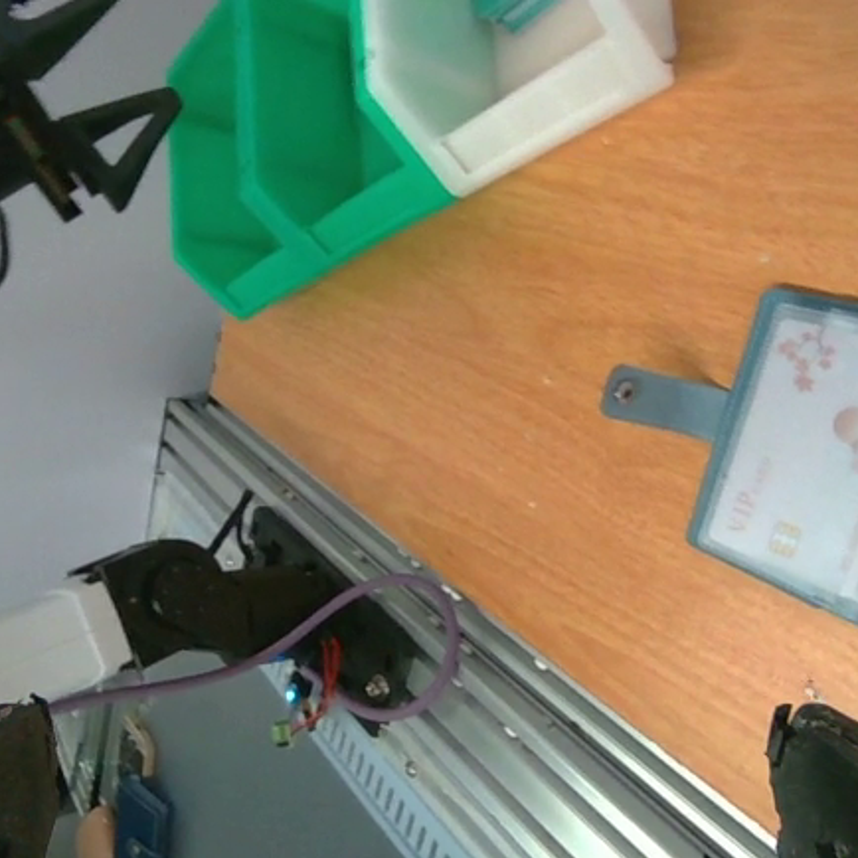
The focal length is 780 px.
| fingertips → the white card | 22.8 cm. |
